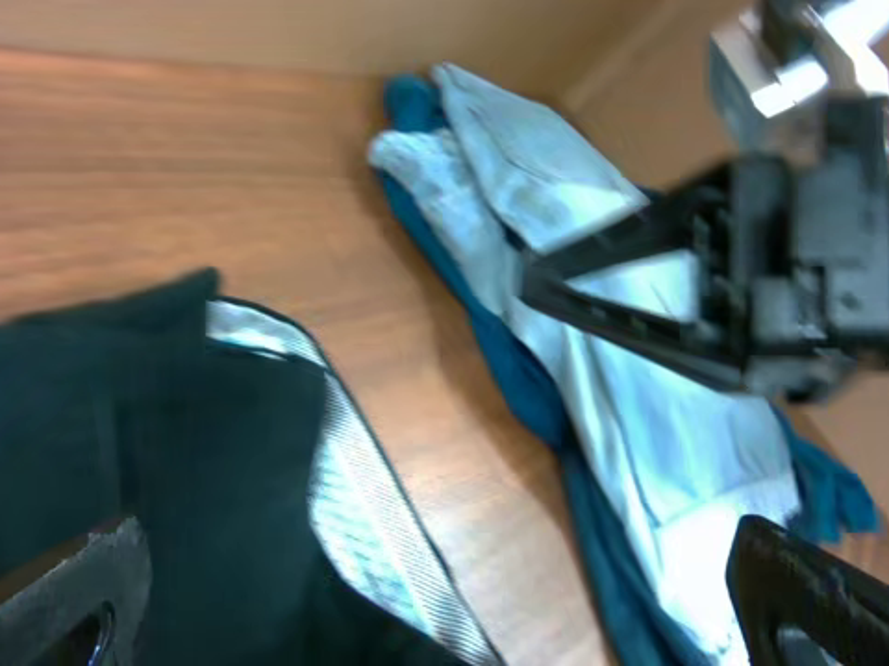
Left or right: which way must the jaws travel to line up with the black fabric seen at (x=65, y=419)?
left

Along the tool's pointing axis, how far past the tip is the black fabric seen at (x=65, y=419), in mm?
101 mm

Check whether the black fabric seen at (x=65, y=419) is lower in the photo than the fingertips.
no

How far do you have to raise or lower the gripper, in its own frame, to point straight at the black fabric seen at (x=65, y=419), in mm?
down by 45 mm

